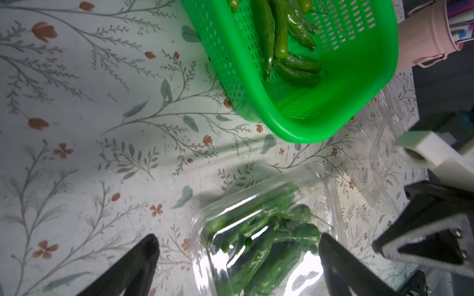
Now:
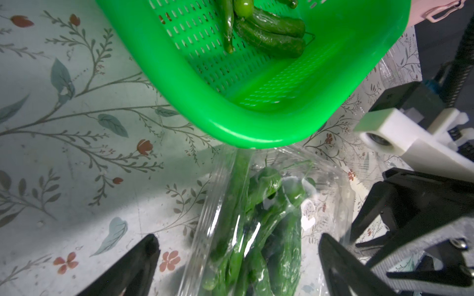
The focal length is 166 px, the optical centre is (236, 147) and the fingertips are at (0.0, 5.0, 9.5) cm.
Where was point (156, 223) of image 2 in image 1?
[209, 194]
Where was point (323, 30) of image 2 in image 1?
[334, 69]
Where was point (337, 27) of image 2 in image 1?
[345, 69]
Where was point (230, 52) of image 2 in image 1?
[267, 81]
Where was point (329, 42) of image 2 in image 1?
[339, 79]
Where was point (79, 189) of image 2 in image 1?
[168, 162]
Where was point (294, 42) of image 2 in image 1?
[312, 76]
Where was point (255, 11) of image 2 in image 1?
[287, 54]
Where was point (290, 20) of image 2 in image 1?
[311, 61]
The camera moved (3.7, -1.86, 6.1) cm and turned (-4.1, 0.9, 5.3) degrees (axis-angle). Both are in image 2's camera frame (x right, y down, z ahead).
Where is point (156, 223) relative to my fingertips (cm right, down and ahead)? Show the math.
In image 1: (209, 194)
Lens distortion: small
Without the rotation = (209, 194) rotated by (4.1, -0.9, -5.3) degrees = (211, 184)
Parallax in x = 211 - 156 = 55 px
Pixels from centre = 211 - 236 = -25 px
Depth = (focal length * move right - pixels from centre * move ahead) / parallax = (166 * 3.7 - (-25) * 6.1) / 55 = (614.2 - (-152.5)) / 55 = 766.7 / 55 = 13.9 cm
Right of the camera ≈ -6.7 cm
Down from the camera ≈ 6.0 cm
Offset = (right, down, depth) - fingertips = (-6.7, 6.0, 13.9) - (0.0, 5.0, 9.5) = (-6.7, 1.0, 4.4) cm
Between the fingers? no
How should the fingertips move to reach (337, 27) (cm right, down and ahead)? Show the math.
In image 1: (345, 69)
Lens distortion: small, but non-square pixels can throw off triangulation
Depth ≈ 19.1 cm
Right of the camera ≈ 11.6 cm
Down from the camera ≈ -13.0 cm
Offset = (right, down, depth) - fingertips = (11.6, -13.0, 19.1) - (0.0, 5.0, 9.5) = (11.6, -18.0, 9.6) cm
Between the fingers? no
